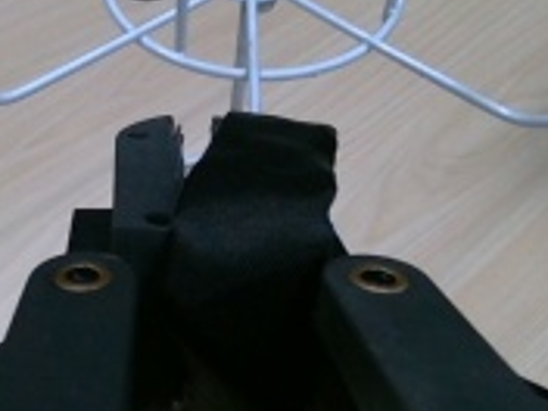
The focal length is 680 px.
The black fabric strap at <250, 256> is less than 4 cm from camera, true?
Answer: no
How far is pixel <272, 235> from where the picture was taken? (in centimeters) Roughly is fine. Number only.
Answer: 9
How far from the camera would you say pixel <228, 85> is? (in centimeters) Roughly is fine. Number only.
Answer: 48
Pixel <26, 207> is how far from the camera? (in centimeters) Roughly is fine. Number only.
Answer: 40
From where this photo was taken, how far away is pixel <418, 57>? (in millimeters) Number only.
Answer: 521
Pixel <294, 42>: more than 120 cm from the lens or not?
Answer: no
